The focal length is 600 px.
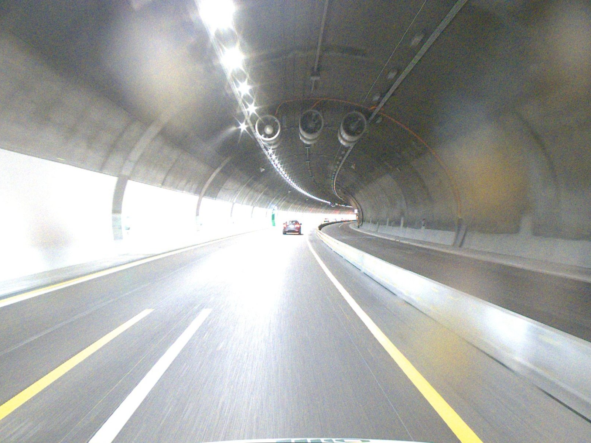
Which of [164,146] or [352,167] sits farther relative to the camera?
[352,167]

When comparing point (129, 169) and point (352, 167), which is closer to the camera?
point (129, 169)

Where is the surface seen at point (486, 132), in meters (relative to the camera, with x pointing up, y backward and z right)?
(3.65, -25.61, 8.18)

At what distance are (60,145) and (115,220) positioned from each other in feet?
24.4

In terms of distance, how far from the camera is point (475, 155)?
2879 cm

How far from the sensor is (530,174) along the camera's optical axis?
23.8m

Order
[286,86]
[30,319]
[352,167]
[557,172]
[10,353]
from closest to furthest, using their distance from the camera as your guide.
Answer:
[10,353] → [30,319] → [557,172] → [286,86] → [352,167]

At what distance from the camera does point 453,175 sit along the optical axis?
33996mm

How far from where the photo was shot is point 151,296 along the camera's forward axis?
1164 centimetres

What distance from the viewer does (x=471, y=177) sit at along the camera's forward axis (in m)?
31.1

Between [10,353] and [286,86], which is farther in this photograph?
[286,86]

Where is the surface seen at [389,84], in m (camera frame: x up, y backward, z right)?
(6.18, -28.21, 4.47)

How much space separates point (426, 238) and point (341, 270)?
2520cm

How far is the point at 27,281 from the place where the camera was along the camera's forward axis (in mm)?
13603

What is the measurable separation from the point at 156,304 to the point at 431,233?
32887 mm

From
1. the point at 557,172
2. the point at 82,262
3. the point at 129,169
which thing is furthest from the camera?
the point at 129,169

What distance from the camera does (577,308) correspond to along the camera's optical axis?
420 inches

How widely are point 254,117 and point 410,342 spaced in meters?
29.8

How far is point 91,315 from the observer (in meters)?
9.38

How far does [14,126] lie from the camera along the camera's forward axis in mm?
14140

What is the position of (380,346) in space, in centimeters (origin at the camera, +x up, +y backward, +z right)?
(-143, -720, 102)

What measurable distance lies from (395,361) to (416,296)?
4.20 metres

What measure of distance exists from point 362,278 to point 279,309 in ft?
19.2
